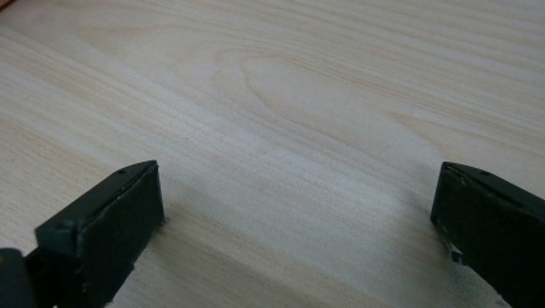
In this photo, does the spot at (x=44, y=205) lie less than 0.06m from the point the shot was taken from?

Nope.

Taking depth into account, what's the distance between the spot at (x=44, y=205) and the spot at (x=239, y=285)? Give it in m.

About 0.10m.

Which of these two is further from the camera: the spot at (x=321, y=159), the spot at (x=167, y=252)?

The spot at (x=321, y=159).

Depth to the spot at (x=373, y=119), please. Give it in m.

About 0.14m.

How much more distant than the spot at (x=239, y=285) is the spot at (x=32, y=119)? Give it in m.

About 0.04m.

